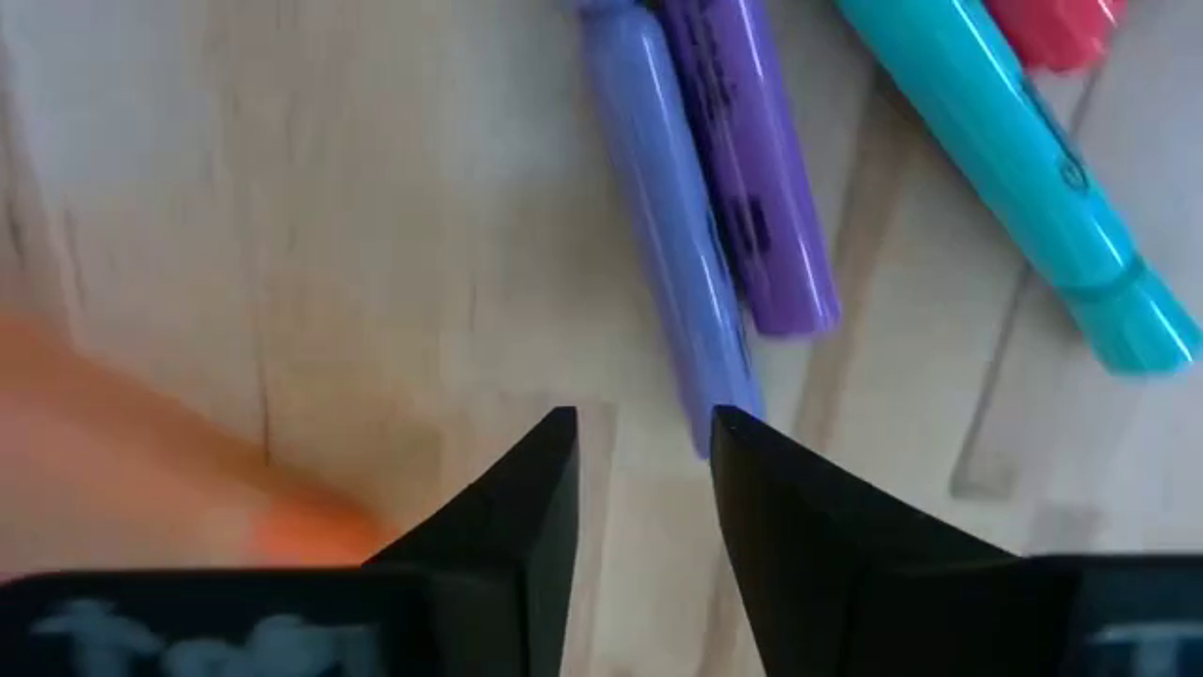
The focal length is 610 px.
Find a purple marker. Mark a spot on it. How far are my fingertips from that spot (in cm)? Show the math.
Where the fingertips would meet: at (657, 439), depth ≈ 10.9 cm
Purple marker: at (728, 66), depth ≈ 11.3 cm
Ahead = object depth − fingertip depth = 11.3 − 10.9 = 0.4 cm
Right of the fingertips ≈ 1.4 cm
Down from the fingertips ≈ -6.8 cm
Straight-line distance = √(ahead² + right² + down²) = √(0.4² + 1.4² + (-6.8)²) = 7.0 cm
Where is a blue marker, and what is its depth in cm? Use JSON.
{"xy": [933, 38], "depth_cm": 10.8}
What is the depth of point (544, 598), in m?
0.072
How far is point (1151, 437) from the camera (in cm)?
14.8
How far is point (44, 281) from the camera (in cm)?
14.1
